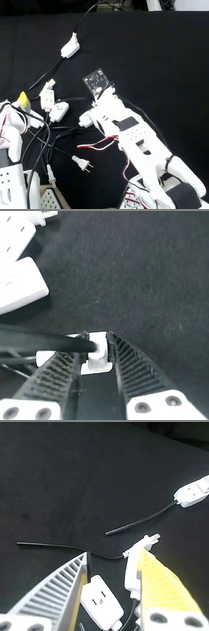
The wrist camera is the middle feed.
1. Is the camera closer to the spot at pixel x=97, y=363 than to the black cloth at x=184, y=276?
yes
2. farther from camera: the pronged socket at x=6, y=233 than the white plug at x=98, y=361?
yes
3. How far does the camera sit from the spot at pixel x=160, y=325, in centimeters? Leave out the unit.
17.2
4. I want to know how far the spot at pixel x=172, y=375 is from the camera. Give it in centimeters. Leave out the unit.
16.4
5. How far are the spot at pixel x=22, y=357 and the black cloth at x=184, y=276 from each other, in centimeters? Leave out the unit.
15.9
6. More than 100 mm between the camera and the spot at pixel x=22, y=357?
yes
